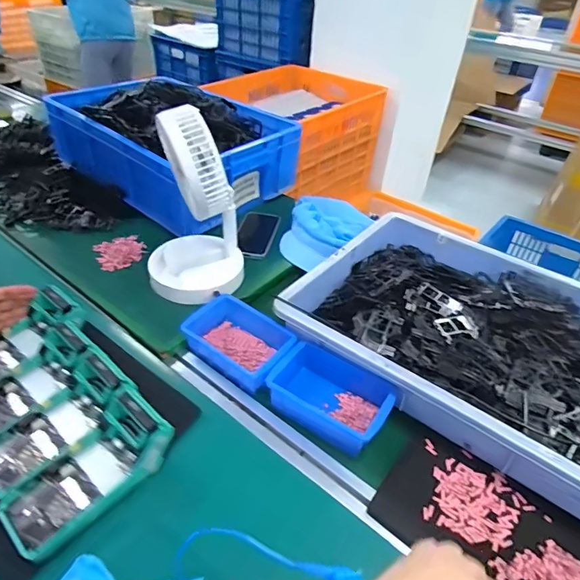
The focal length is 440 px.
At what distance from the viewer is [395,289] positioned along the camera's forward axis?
686 millimetres

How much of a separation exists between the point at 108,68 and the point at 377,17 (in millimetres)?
1351

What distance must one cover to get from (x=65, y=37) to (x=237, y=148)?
1830 mm

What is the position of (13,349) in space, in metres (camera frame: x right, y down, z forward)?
(-0.371, 0.079, 0.584)

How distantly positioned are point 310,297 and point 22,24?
236.9 cm

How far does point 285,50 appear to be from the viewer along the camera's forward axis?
5.372 feet

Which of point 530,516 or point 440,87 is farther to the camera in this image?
point 440,87

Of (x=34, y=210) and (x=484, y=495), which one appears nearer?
(x=484, y=495)

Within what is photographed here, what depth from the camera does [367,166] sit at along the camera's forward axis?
1.617 metres

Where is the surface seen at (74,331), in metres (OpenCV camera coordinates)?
(-0.271, 0.051, 0.548)

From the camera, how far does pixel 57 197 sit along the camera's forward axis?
0.820 meters

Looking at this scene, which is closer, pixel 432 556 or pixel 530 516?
pixel 432 556

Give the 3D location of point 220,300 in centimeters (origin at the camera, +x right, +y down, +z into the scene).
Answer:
(-10.6, 1.5, 67.1)

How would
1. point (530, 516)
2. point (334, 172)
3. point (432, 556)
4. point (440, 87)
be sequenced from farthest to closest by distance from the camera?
point (440, 87), point (334, 172), point (530, 516), point (432, 556)

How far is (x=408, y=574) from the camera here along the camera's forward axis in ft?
1.169

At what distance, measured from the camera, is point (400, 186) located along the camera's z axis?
2.067m

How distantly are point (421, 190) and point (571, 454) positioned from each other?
5.827 feet

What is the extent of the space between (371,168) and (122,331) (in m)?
1.235

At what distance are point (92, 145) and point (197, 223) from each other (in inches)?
11.93

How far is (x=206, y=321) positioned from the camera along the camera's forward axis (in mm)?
662

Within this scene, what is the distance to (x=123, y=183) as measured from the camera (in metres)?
0.866

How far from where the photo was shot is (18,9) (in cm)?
197.4

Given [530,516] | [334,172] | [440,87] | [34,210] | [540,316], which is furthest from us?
[440,87]
